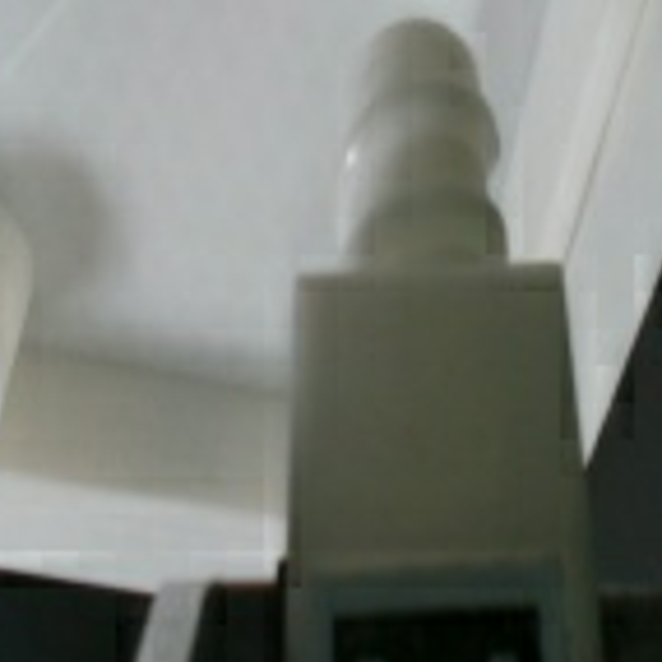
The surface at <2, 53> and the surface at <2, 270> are 3.1 cm apart.
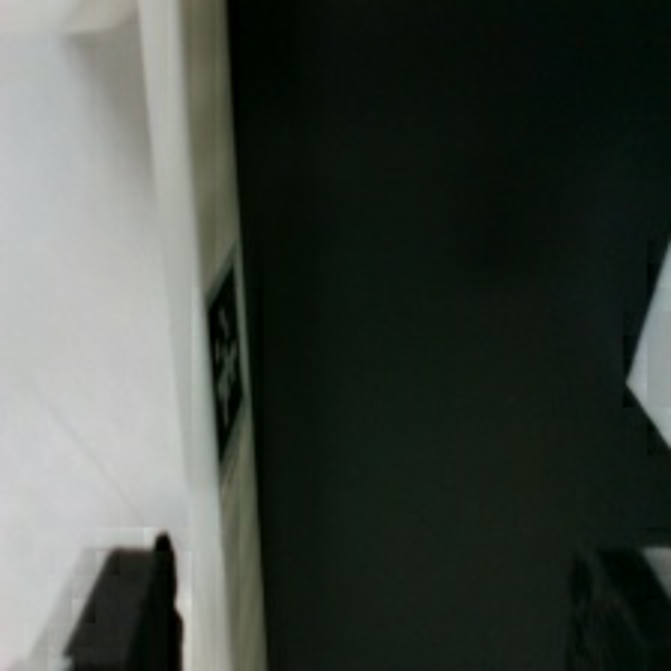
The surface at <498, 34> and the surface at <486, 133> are 1.2 cm apart.
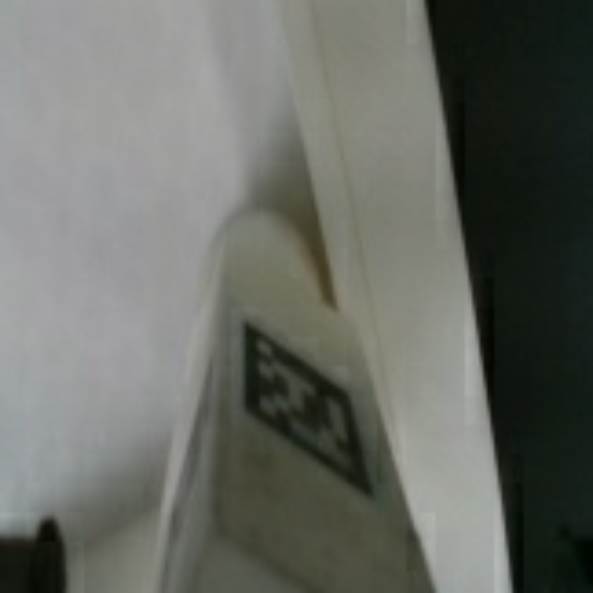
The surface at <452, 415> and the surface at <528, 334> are 4.1 cm apart.
